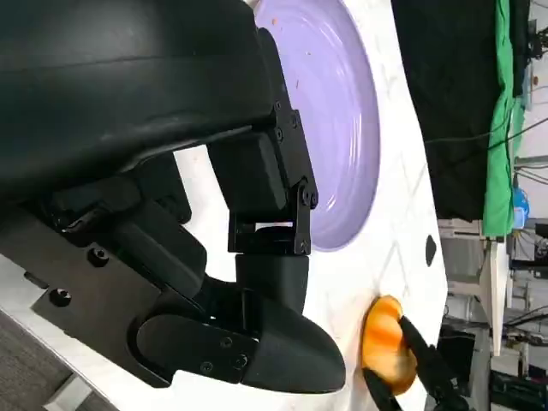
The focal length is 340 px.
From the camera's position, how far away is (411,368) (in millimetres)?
367

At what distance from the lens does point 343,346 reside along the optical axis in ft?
1.126

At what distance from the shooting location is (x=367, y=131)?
0.326m

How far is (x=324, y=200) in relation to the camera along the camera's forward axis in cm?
28.5

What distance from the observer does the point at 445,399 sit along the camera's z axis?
1.037 feet

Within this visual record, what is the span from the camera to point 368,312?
0.393 metres
